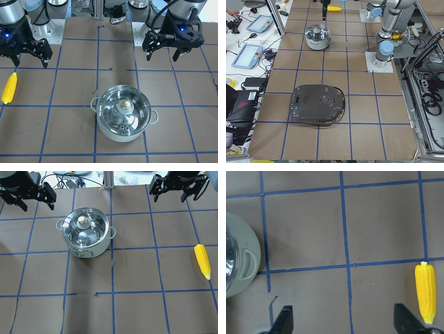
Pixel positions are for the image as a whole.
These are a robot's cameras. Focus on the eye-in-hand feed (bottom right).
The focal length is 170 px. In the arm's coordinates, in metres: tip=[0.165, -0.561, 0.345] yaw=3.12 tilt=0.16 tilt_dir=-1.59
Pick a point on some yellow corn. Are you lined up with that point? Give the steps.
Yellow corn: at (425, 292)
Going straight down, the gripper lands at: (335, 273)
Error right in the picture ≈ 0.251 m
Error up in the picture ≈ -0.055 m
Picture right, in the arm's axes = (cos(yaw), sin(yaw)) = (cos(3.12), sin(3.12)) = (-1.000, 0.022)
Picture up, in the arm's axes = (-sin(yaw), cos(yaw)) = (-0.022, -1.000)
Move = error right × picture right + error up × picture up = 0.251 × (-1.000, 0.022) + (-0.055) × (-0.022, -1.000) = (-0.250, 0.061) m
New position = tip + move = (0.165, -0.561) + (-0.250, 0.061) = (-0.085, -0.500) m
Distance to move = √((-0.250)² + 0.061²) = 0.257 m
Lined up (within 0.02 m)? 0.257 ≥ 0.02, so no
